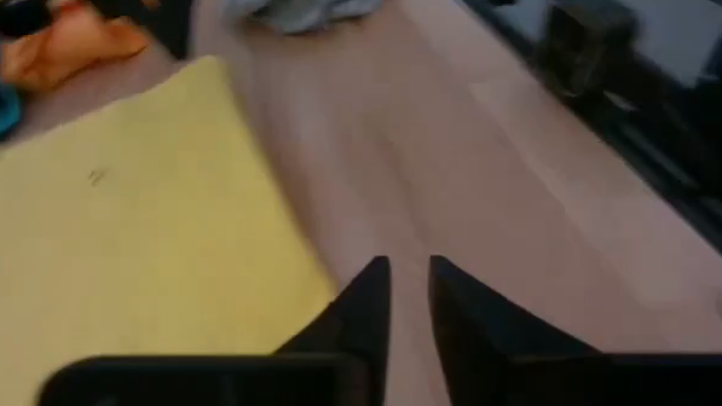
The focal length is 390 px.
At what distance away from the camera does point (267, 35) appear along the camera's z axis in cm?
36.1

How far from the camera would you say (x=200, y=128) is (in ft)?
0.961

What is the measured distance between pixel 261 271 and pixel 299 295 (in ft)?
0.088

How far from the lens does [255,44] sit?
0.355 metres

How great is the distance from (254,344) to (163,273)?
74 millimetres

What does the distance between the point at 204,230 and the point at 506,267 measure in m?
0.167

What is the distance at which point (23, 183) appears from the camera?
0.961ft

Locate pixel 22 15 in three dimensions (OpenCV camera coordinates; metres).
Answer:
(-0.201, -0.112, 0.240)

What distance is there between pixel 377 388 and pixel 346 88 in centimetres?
25.0

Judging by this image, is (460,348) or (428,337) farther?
(428,337)

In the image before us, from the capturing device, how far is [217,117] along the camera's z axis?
0.972ft

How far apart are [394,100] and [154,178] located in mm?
171

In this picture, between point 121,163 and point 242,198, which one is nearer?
point 242,198

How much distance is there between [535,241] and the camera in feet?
0.603

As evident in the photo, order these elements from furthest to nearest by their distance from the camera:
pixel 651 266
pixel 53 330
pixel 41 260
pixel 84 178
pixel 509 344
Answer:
pixel 84 178, pixel 41 260, pixel 53 330, pixel 651 266, pixel 509 344

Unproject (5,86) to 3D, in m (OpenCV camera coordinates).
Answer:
(-0.310, -0.102, 0.352)

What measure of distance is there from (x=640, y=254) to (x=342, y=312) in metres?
0.162

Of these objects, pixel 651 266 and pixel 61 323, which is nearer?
pixel 651 266

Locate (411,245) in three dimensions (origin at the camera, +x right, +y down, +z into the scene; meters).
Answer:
(0.026, 0.022, 0.196)

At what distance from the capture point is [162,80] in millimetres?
347

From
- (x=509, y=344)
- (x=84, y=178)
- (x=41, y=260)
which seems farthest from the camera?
(x=84, y=178)

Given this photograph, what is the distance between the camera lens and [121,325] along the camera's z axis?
20.1cm

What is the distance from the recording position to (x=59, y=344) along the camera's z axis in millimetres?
201
